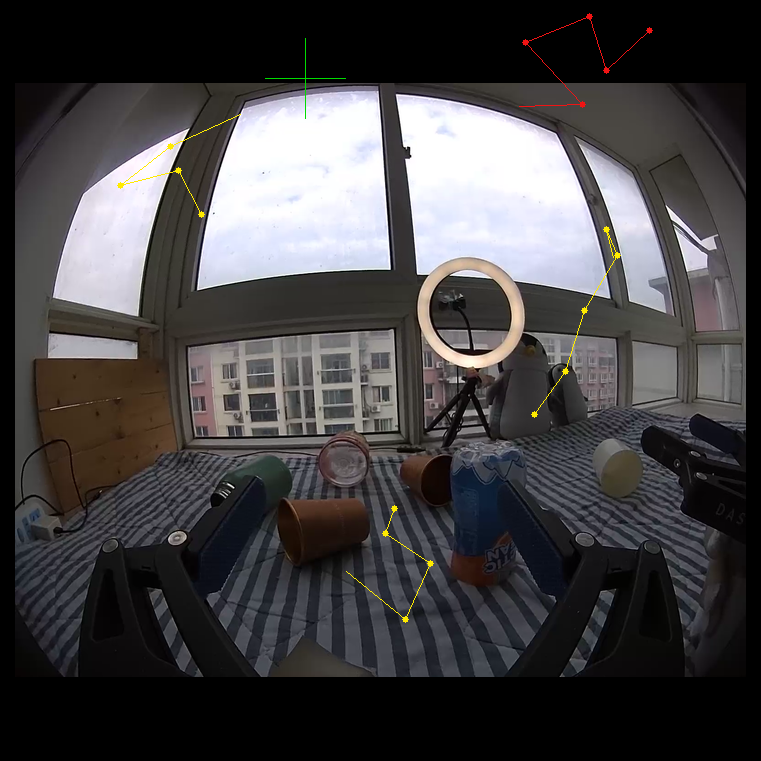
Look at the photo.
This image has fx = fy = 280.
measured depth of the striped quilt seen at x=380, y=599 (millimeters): 197
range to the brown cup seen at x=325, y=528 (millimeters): 249
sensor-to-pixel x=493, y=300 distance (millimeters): 711
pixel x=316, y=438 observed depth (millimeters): 754
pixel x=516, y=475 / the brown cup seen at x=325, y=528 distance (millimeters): 182
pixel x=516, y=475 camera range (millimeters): 198
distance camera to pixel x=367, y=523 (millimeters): 284
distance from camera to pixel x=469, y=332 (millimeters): 636
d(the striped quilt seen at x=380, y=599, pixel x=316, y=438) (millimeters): 589
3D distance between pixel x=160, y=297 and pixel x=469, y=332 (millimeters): 889
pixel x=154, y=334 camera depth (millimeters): 612
